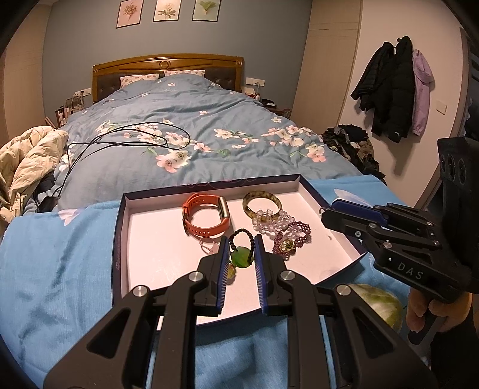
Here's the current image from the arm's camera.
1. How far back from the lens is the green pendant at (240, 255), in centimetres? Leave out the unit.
11.9
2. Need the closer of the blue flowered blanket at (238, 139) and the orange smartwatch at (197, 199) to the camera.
orange smartwatch
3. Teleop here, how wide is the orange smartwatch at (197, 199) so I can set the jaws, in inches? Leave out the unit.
2.4
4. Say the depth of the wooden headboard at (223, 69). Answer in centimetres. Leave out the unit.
177.5
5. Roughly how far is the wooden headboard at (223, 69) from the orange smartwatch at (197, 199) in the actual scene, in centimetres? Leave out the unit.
209.5
